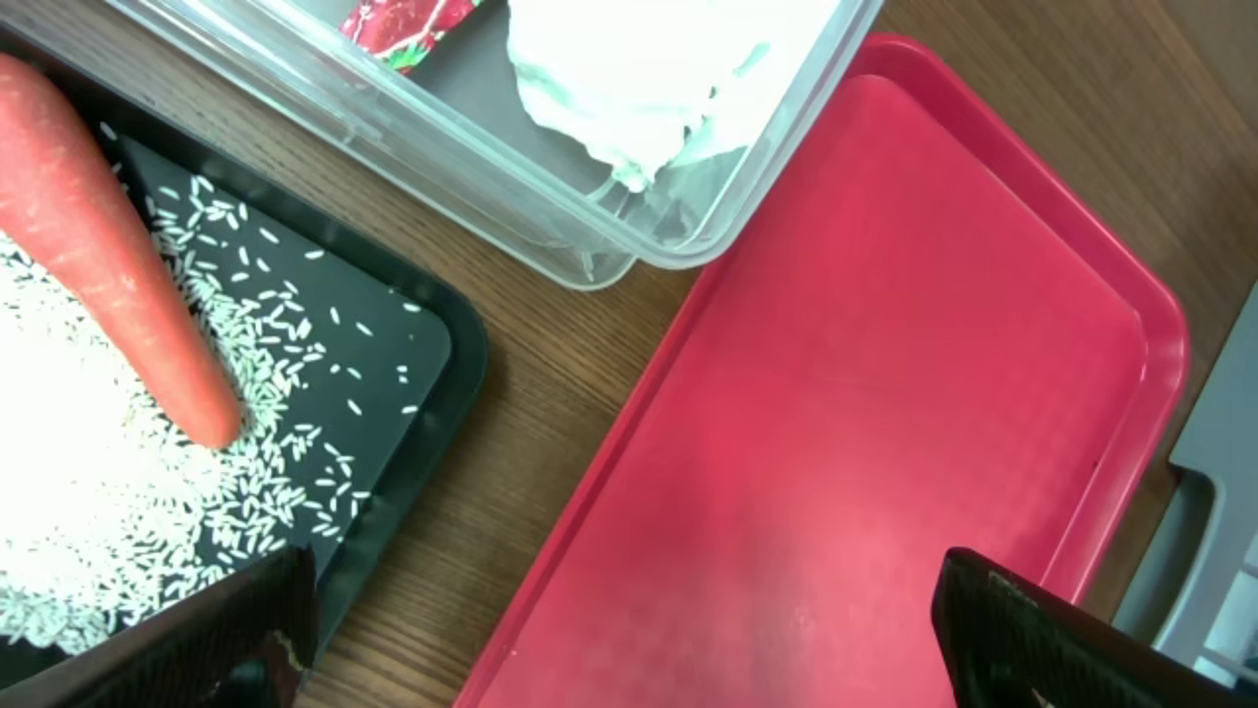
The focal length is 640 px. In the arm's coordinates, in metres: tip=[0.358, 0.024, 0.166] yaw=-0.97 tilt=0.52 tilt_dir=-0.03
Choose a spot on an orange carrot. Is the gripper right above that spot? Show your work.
Orange carrot: pixel (71, 223)
Where the gripper would land: (490, 418)
Error right in the picture ≈ -0.127 m
Error up in the picture ≈ 0.068 m
Picture right, in the arm's axes = (cos(yaw), sin(yaw)) = (cos(-0.97), sin(-0.97)) = (0.565, -0.825)
Picture up, in the arm's axes = (-sin(yaw), cos(yaw)) = (0.825, 0.565)
Move = error right × picture right + error up × picture up = -0.127 × (0.565, -0.825) + 0.068 × (0.825, 0.565) = (-0.016, 0.143) m
Target = tip + move = (0.358, 0.024) + (-0.016, 0.143) = (0.342, 0.167) m
Distance to move = √((-0.016)² + 0.143²) = 0.144 m
Lined up (within 0.02 m)? 0.144 ≥ 0.02, so no
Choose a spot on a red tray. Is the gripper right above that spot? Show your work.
Red tray: pixel (907, 394)
Where the gripper would land: (490, 418)
Error right in the picture ≈ 0.211 m
Error up in the picture ≈ 0.005 m
Picture right, in the arm's axes = (cos(yaw), sin(yaw)) = (cos(-0.97), sin(-0.97)) = (0.565, -0.825)
Picture up, in the arm's axes = (-sin(yaw), cos(yaw)) = (0.825, 0.565)
Move = error right × picture right + error up × picture up = 0.211 × (0.565, -0.825) + 0.005 × (0.825, 0.565) = (0.123, -0.171) m
Target = tip + move = (0.358, 0.024) + (0.123, -0.171) = (0.481, -0.147) m
Distance to move = √(0.123² + (-0.171)²) = 0.211 m
Lined up (within 0.02 m)? 0.211 ≥ 0.02, so no
